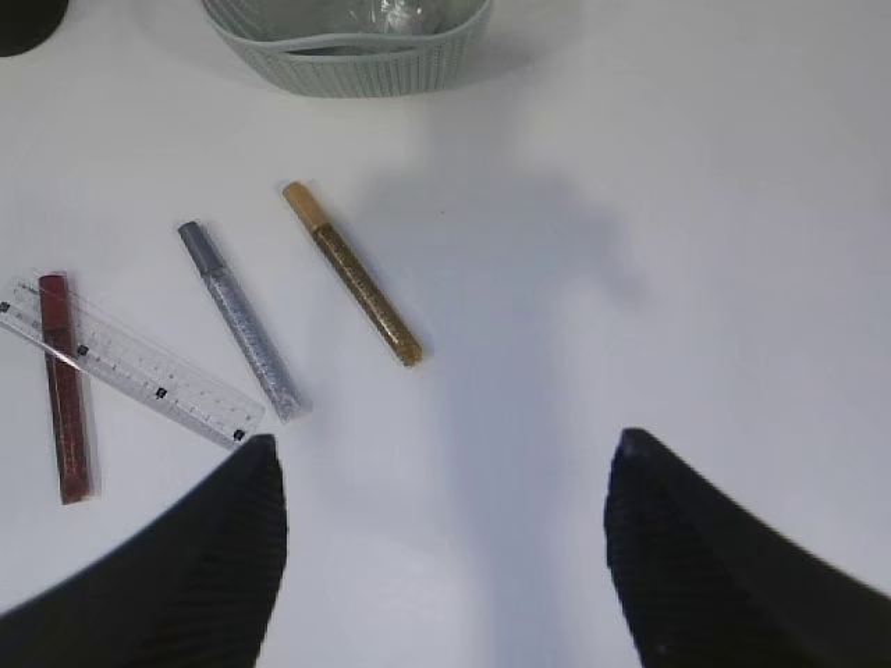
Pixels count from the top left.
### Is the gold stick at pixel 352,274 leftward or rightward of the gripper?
left

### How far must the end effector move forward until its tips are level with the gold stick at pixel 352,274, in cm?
27.1

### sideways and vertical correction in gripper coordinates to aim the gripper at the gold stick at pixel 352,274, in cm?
4.7 to the left, 7.4 down

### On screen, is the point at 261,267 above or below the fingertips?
above

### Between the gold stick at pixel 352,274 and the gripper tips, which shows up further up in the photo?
the gold stick at pixel 352,274

